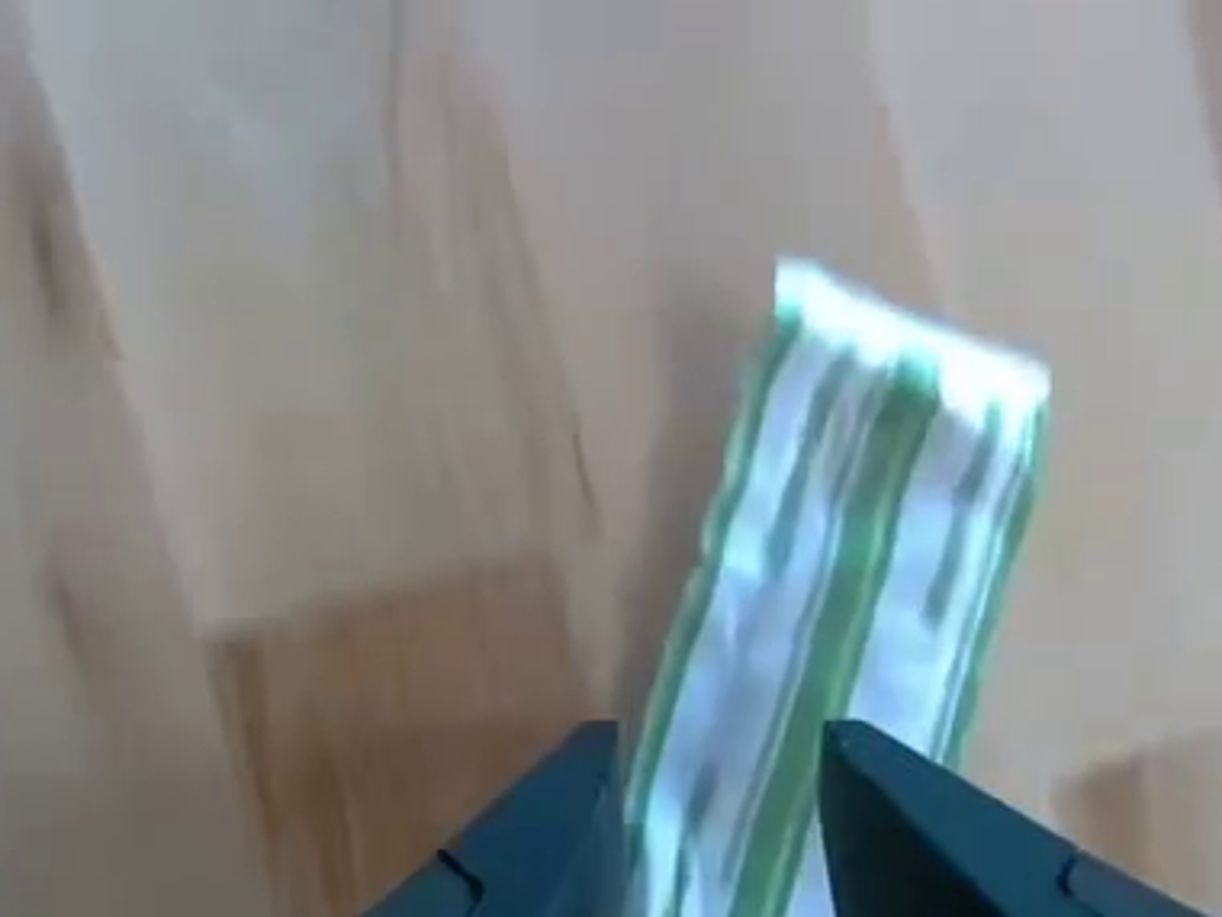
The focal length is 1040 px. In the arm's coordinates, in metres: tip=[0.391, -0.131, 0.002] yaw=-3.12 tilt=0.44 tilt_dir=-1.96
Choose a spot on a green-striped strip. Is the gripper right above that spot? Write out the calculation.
Green-striped strip: at (840, 657)
Where the gripper would land: (721, 745)
Error right in the image ≈ 0.014 m
Error up in the image ≈ 0.010 m
Image right, in the arm's axes = (cos(yaw), sin(yaw)) = (cos(-3.12), sin(-3.12)) = (-1.000, -0.022)
Image up, in the arm's axes = (-sin(yaw), cos(yaw)) = (0.022, -1.000)
Move = error right · image right + error up · image up = 0.014 · (-1.000, -0.022) + 0.010 · (0.022, -1.000) = (-0.014, -0.010) m
New position = tip + move = (0.391, -0.131) + (-0.014, -0.010) = (0.377, -0.141) m
Length of the move = √((-0.014)² + (-0.010)²) = 0.017 m
Lined up (within 0.02 m)? 0.017 < 0.02, so yes
